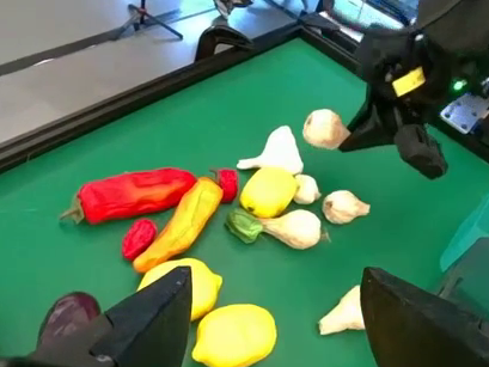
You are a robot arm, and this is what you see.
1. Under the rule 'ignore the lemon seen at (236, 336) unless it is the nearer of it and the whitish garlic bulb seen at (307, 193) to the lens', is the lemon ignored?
no
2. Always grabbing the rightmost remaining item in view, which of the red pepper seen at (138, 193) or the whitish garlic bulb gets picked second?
the red pepper
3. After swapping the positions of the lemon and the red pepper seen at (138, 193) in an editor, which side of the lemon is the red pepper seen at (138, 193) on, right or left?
right
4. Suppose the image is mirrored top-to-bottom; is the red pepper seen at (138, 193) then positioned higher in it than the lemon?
no
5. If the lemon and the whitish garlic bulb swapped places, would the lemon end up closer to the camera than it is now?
no
